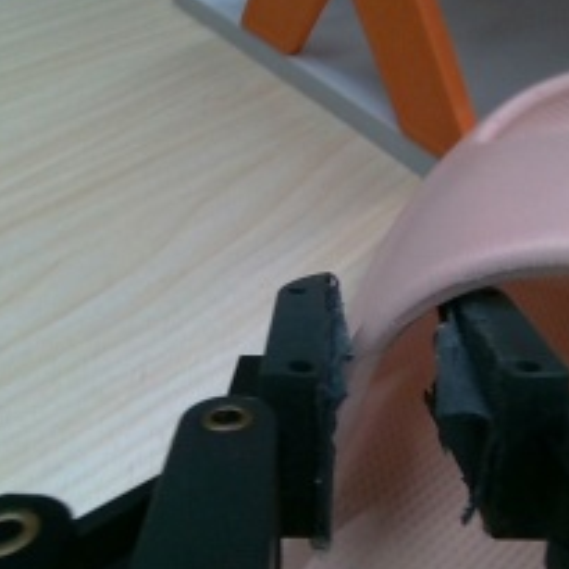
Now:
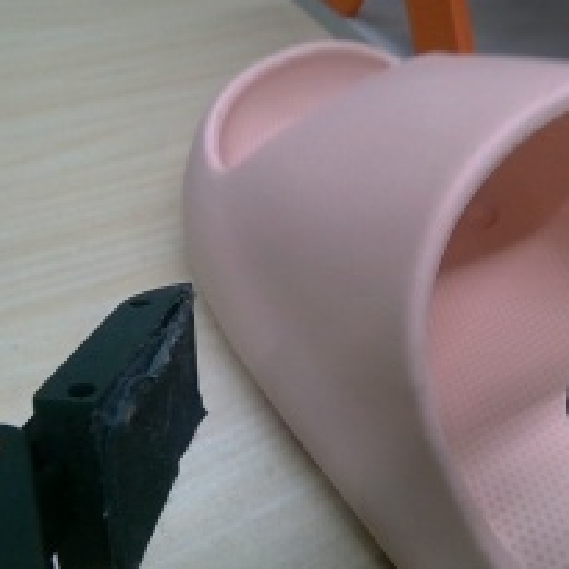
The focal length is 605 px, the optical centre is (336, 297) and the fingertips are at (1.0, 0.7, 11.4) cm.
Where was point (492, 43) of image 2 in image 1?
[473, 59]
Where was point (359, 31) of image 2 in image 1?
[307, 71]
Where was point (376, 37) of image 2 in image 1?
[329, 76]
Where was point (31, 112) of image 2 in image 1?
out of view
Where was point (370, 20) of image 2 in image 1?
[319, 55]
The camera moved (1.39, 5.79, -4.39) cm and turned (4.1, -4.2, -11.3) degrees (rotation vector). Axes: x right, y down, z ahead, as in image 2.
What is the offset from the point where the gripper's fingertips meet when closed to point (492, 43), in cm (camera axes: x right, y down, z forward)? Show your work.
Match in image 1: (473, 59)
Lens distortion: small
With the camera's turn undone = (473, 59) rotated by (-4.1, 4.2, 11.3) degrees = (556, 138)
Shift in y = 138 − 43 = 95 px
Pixels from centre = 138 − 297 = -159 px
Depth = (focal length × move down − pixels from centre × move ahead) ÷ shift = (605 × 5.79 − (-159) × (-4.39)) ÷ 95 = (3502.95 − 698.01) ÷ 95 = 2804.94 ÷ 95 = 29.5 cm
Right of the camera = (x − centre x) × depth ÷ focal length = (492 − 336) × 29.5 ÷ 605 = 7.6 cm
Down from the camera = (y − centre y) × depth ÷ focal length = (43 − 297) × 29.5 ÷ 605 = -12.4 cm
Offset = (right, down, depth) − fingertips = (7.6, -12.4, 29.5) − (1.0, 0.7, 11.4) = (6.6, -13.1, 18.1) cm
Between the fingers? no
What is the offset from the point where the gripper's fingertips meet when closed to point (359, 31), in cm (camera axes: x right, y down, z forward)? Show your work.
Match in image 1: (307, 71)
Lens distortion: small
With the camera's turn undone = (307, 71) rotated by (-4.1, 4.2, 11.3) degrees = (391, 122)
Shift in y = 122 − 31 = 91 px
Pixels from centre = 122 − 297 = -175 px
Depth = (focal length × move down − pixels from centre × move ahead) ÷ shift = (605 × 5.79 − (-175) × (-4.39)) ÷ 91 = (3502.95 − 768.25) ÷ 91 = 2734.7 ÷ 91 = 30.1 cm
Right of the camera = (x − centre x) × depth ÷ focal length = (359 − 336) × 30.1 ÷ 605 = 1.1 cm
Down from the camera = (y − centre y) × depth ÷ focal length = (31 − 297) × 30.1 ÷ 605 = -13.2 cm
Offset = (right, down, depth) − fingertips = (1.1, -13.2, 30.1) − (1.0, 0.7, 11.4) = (0.1, -13.9, 18.7) cm
Between the fingers? no
